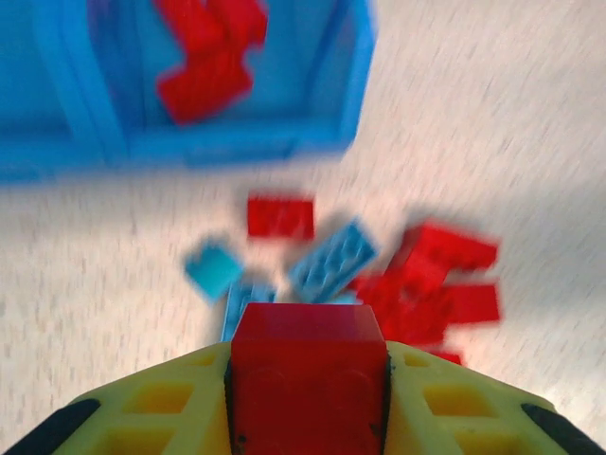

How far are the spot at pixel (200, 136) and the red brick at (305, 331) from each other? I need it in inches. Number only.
7.0
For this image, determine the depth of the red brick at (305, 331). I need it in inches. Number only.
3.0
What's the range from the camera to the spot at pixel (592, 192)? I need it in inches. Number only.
13.4
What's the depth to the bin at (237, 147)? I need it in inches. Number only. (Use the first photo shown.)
9.1
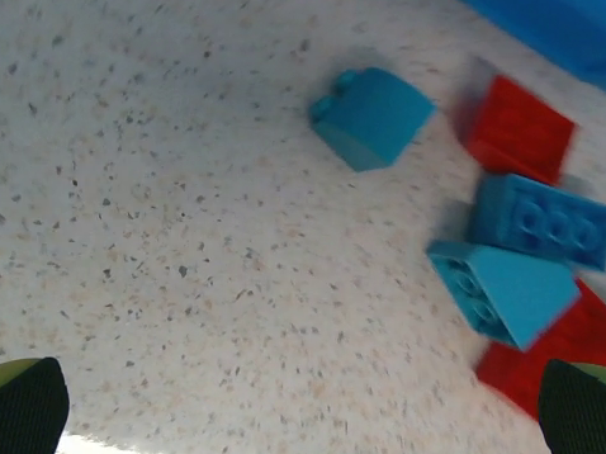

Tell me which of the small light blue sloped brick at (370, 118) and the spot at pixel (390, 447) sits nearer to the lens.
small light blue sloped brick at (370, 118)
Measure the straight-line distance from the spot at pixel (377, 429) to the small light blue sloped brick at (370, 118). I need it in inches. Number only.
5.3
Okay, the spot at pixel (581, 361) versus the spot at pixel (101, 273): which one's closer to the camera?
spot at pixel (101, 273)
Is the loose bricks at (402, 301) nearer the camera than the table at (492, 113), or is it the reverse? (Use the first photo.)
loose bricks
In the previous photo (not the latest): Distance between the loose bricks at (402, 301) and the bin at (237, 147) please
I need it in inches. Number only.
6.2
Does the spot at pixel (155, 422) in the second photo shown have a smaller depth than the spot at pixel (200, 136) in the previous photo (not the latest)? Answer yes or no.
yes
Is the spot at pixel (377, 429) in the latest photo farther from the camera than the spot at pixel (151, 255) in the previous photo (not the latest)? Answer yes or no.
no
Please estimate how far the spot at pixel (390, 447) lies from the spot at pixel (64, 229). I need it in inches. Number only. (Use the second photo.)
6.5
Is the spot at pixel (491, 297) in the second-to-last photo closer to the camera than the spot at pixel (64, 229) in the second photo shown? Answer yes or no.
no
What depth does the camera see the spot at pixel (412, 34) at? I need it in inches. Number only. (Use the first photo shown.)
13.2
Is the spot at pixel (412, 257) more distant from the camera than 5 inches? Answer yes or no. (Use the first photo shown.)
yes
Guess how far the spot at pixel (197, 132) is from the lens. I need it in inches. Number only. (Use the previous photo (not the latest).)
8.9
